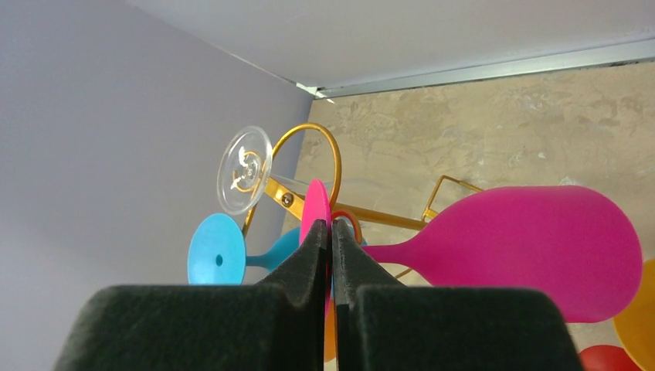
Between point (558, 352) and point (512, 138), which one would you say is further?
point (512, 138)

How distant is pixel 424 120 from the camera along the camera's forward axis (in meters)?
0.56

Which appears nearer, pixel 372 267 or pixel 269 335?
pixel 269 335

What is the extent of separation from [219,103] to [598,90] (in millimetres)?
635

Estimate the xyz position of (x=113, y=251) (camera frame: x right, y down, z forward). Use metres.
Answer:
(-0.402, 0.110, 0.605)

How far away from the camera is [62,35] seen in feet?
1.73

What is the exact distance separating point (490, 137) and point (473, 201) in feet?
1.11

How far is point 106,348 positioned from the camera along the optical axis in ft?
0.10

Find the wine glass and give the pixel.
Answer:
[524,247]

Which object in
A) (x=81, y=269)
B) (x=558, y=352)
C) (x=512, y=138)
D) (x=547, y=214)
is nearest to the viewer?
(x=558, y=352)

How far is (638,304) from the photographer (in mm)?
224

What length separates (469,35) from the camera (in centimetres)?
45.0

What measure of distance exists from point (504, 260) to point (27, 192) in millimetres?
671

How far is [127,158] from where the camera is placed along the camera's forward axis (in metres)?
0.60

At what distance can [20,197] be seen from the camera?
517mm

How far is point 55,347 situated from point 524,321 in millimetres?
770

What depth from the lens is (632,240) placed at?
17.1 cm

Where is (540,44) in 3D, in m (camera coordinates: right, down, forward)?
(0.267, -0.189, 0.428)
